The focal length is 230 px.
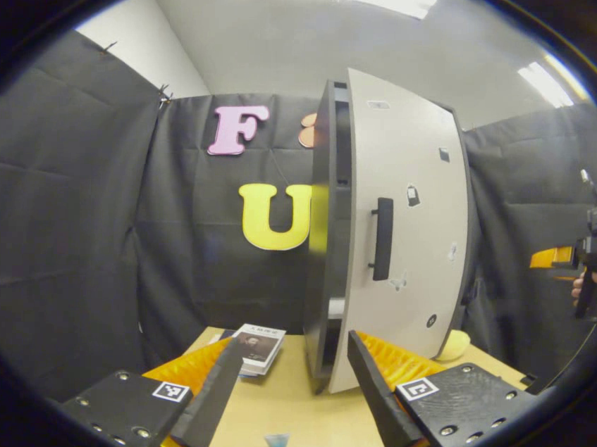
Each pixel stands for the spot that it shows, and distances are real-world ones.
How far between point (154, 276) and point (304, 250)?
0.714 metres

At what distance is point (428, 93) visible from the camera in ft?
5.375

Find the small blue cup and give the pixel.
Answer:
(276, 442)

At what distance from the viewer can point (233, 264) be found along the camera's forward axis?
36.86 inches

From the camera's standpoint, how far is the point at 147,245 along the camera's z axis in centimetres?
86.6

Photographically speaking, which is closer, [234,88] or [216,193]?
[216,193]

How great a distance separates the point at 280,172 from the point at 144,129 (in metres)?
0.788

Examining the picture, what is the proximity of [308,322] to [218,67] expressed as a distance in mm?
2566

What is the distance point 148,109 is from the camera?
2.873 feet

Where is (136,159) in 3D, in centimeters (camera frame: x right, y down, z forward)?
(-78.4, -36.3, 84.8)

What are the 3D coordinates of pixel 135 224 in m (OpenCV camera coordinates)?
(-0.765, -0.002, 0.862)

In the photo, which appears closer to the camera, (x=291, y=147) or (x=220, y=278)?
(x=220, y=278)

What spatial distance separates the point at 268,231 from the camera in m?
0.960

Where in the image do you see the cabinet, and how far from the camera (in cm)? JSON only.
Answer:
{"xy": [329, 254], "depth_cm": 45.6}

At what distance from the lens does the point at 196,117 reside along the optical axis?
3.332ft

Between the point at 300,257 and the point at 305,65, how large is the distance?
2.063 m

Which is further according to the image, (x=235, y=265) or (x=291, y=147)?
(x=291, y=147)

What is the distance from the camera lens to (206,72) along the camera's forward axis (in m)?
1.723

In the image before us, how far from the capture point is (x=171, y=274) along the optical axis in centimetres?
88.6
